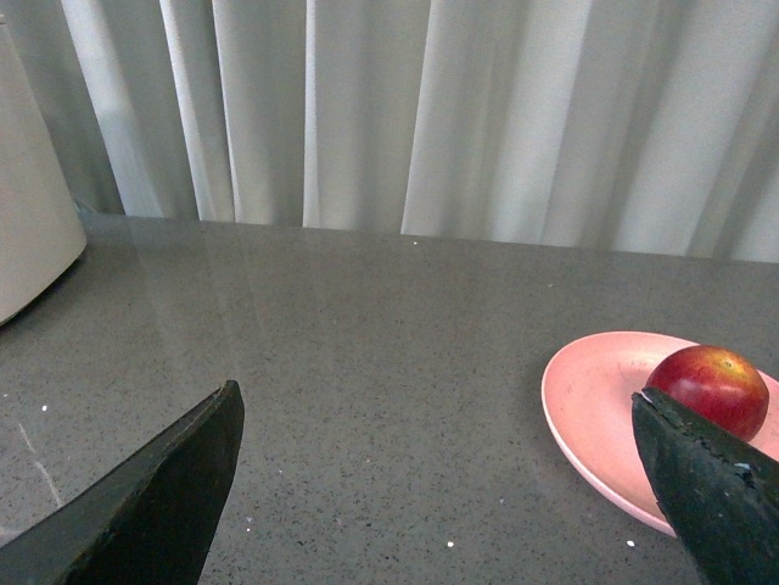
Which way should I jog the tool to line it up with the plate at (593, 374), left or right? Right
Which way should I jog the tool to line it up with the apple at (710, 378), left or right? Right
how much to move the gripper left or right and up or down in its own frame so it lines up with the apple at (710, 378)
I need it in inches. 9.3 inches to the right, 6.5 inches down
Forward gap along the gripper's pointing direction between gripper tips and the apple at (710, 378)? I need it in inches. 8.3 inches
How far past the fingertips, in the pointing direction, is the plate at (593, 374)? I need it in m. 0.285 meters
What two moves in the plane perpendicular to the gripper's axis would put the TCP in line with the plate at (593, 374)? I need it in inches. 7.3 inches to the right, 8.7 inches down
